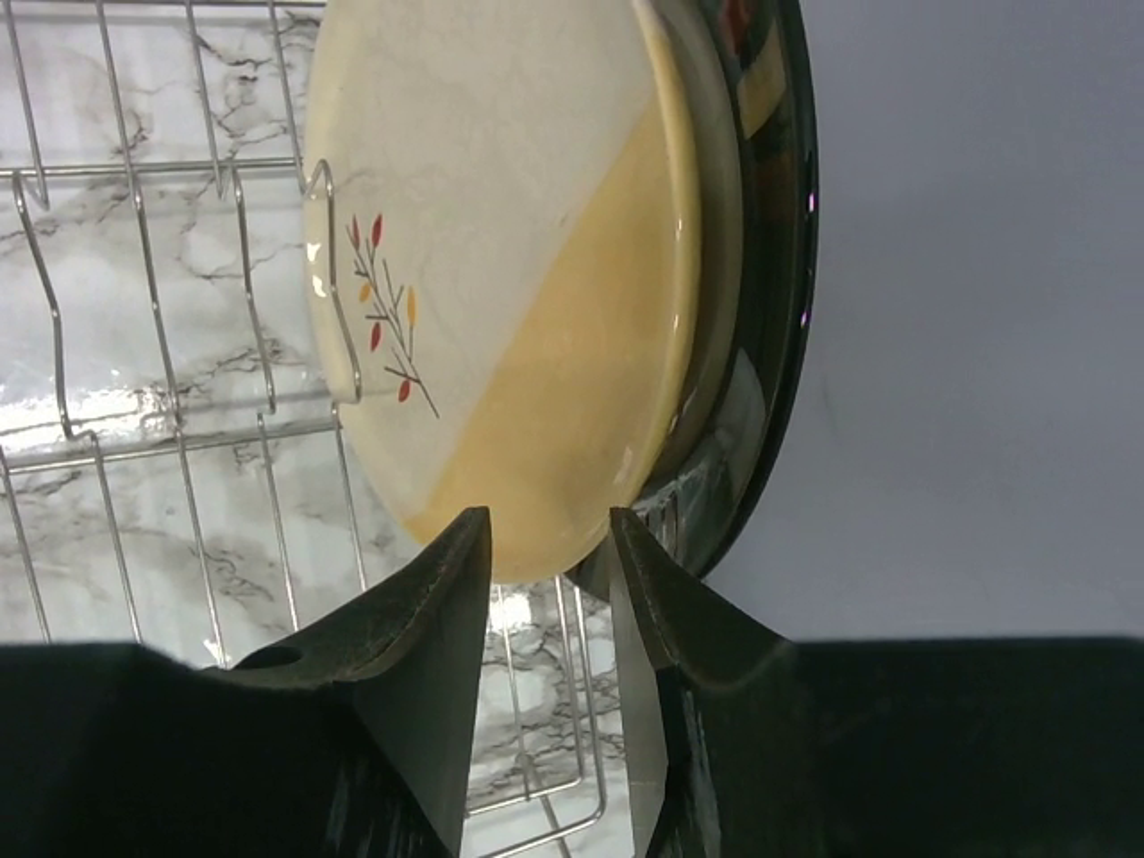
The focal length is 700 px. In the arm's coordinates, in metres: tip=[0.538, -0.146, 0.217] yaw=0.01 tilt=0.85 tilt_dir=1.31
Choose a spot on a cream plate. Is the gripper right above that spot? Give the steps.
Cream plate: pixel (506, 147)
Spot straight below the gripper: (486, 481)
Error right in the picture ~ 0.002 m
Error up in the picture ~ 0.094 m
Picture right, in the arm's axes = (cos(yaw), sin(yaw)) = (cos(0.01), sin(0.01)) = (1.000, 0.010)
Picture up, in the arm's axes = (-sin(yaw), cos(yaw)) = (-0.010, 1.000)
Move = error right * picture right + error up * picture up = 0.002 * (1.000, 0.010) + 0.094 * (-0.010, 1.000) = (0.001, 0.094) m
Target = tip + move = (0.538, -0.146) + (0.001, 0.094) = (0.539, -0.052) m
Distance to move = sqrt(0.001**2 + 0.094**2) = 0.094 m
Lined up (within 0.02 m)? 0.094 >= 0.02, so no
